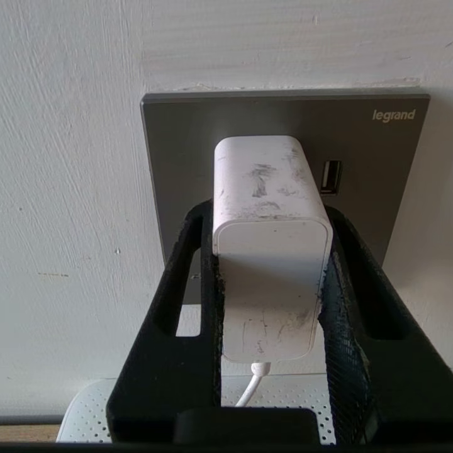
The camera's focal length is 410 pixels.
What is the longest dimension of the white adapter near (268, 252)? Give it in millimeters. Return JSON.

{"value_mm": 72}

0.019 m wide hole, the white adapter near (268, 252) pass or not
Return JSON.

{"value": false}

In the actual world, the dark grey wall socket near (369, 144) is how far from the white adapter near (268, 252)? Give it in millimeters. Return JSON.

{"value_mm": 61}

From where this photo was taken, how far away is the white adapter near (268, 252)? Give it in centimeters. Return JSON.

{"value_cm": 10.4}

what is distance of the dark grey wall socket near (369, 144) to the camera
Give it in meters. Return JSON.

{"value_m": 0.137}

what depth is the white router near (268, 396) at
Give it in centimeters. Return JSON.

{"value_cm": 21.0}

